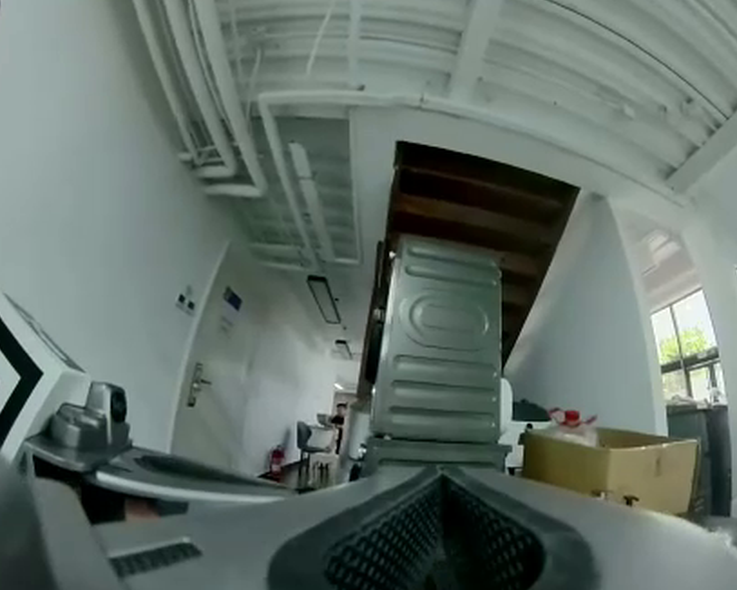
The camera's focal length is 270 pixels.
1. Work out how far the spot at pixel x=475, y=145 is from the camera's viewpoint.
1.37 meters
2. how far away is the spot at pixel x=392, y=151 from the camera in this shot
1.54 meters
3. How far away does the spot at pixel x=232, y=294 sit from the point where this was shot?
2.46 meters
